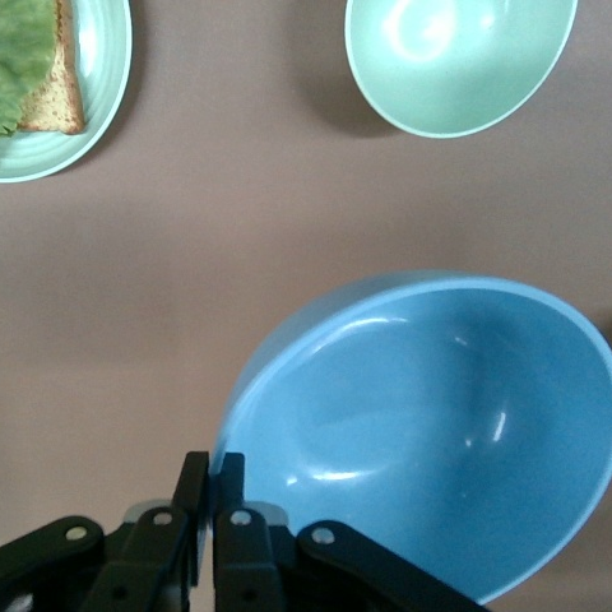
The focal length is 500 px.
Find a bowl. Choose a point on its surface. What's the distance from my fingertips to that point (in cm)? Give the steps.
Where the fingertips would meet: pixel (214, 498), depth ≈ 16.4 cm
Bowl: pixel (443, 66), depth ≈ 33.7 cm
Ahead = object depth - fingertip depth = 33.7 - 16.4 = 17.3 cm
Right of the fingertips ≈ 14.6 cm
Down from the fingertips ≈ -23.0 cm
Total distance = √(ahead² + right² + down²) = √(17.3² + 14.6² + (-23.0)²) = 32.3 cm
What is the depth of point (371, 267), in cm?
41.2
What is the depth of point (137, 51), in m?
0.340
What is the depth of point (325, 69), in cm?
34.8
